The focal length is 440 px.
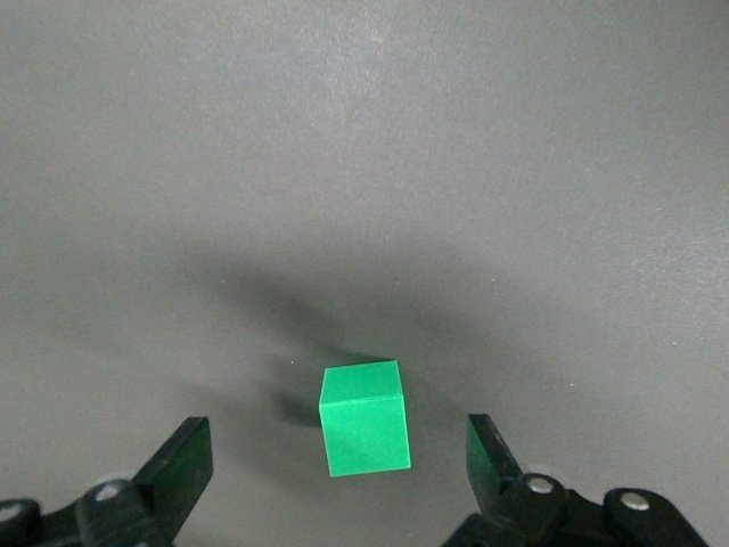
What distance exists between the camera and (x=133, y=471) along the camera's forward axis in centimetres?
22.0

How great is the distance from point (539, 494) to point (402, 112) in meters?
0.15

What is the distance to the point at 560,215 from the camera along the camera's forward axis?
0.19m

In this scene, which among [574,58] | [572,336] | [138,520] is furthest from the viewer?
[572,336]

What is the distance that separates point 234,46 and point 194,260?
91mm

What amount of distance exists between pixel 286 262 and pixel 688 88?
18.5 cm

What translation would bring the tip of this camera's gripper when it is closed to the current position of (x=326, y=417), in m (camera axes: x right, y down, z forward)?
(-0.006, -0.007, 0.011)

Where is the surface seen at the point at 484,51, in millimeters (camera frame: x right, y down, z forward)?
(47, -92, 178)

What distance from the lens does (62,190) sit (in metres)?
0.19

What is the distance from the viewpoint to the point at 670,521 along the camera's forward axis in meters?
0.09

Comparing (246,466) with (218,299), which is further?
(246,466)

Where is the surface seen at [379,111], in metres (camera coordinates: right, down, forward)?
(0.005, -0.069, 0.183)

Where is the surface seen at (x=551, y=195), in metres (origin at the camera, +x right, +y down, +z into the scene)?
(0.080, -0.036, 0.192)

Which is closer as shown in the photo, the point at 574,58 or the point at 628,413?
the point at 574,58

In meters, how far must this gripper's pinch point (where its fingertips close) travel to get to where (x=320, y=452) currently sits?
0.06

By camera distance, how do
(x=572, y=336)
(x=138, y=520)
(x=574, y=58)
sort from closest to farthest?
(x=138, y=520)
(x=574, y=58)
(x=572, y=336)

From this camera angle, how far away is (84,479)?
0.724 ft

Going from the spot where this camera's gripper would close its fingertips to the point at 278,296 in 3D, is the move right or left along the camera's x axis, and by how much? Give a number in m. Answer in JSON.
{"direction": "left", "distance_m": 0.030}

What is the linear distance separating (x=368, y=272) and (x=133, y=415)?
134 mm

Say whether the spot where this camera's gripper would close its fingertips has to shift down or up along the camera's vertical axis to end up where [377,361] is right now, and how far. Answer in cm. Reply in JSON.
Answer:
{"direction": "up", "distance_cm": 2.3}

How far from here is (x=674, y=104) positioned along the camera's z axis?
0.604ft

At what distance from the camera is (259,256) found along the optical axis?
19.6cm

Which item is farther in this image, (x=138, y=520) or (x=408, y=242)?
(x=408, y=242)

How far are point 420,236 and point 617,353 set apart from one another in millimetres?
112

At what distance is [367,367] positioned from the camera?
204 millimetres

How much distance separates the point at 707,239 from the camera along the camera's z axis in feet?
0.65

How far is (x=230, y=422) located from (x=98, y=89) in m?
0.16
